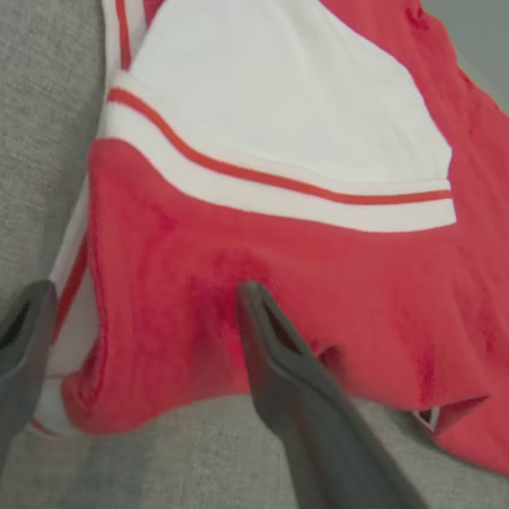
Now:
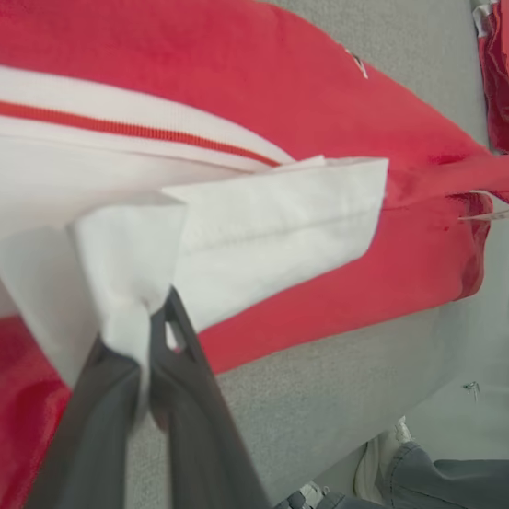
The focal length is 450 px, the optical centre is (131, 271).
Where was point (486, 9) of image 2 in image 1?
out of view
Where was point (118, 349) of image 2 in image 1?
moved
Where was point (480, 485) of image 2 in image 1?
out of view
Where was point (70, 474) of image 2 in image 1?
on the gripper
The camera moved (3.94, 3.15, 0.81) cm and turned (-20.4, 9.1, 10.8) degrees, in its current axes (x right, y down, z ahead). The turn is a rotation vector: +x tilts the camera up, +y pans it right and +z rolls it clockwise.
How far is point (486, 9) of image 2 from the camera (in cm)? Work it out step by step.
In image 1: out of view, so can't triangulate
Depth ~ 41.2 cm
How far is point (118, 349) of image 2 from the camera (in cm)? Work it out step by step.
In image 1: it moved, so can't triangulate
Depth ~ 8.3 cm
